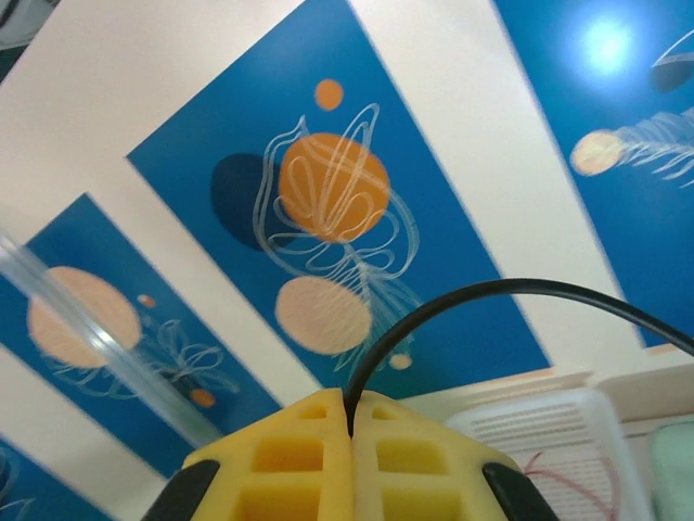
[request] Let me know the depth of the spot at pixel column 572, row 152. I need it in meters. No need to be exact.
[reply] Close to 0.48 meters.
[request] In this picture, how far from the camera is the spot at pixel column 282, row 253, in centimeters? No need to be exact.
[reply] The depth is 68 centimeters.
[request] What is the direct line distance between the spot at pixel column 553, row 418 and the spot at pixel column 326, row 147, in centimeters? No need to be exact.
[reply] Just about 53 centimeters.
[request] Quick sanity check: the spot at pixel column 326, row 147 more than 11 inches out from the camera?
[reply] yes
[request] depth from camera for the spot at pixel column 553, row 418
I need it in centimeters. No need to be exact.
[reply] About 65 centimeters.
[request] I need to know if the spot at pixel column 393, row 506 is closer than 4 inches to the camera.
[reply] yes
